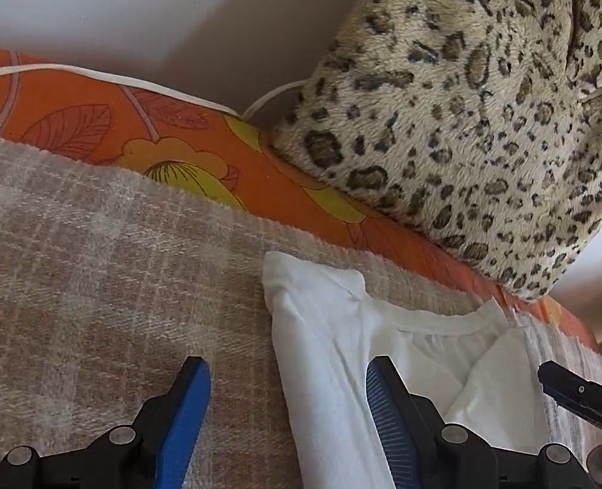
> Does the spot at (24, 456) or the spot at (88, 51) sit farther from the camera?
Probably the spot at (88, 51).
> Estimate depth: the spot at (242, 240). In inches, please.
It's 7 inches away.
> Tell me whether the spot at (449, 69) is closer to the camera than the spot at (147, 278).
no
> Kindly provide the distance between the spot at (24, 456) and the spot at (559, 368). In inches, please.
Approximately 12 inches.
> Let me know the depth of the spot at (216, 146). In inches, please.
It's roughly 8 inches from the lens.
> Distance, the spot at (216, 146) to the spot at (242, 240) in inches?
They're about 3 inches apart.
